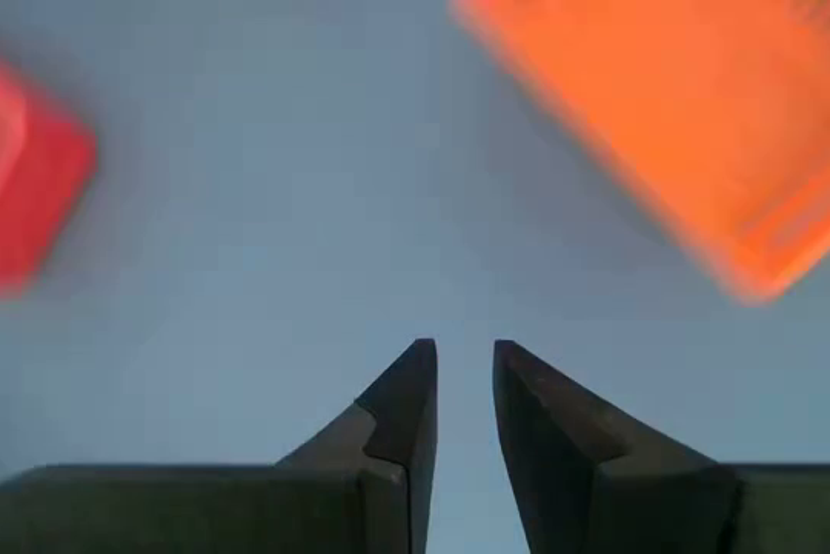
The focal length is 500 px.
[request] Is the orange basket @ (733, 100) to the gripper's left or to its right?
[reply] Right.
[request] Advance the TCP 7 centimeters along its approach direction: would it remain short of the orange basket @ (733, 100)?
[reply] Yes.
[request] For the gripper to line up with the orange basket @ (733, 100), what vertical move in the gripper's own frame is needed?
[reply] 5.6 centimeters up.
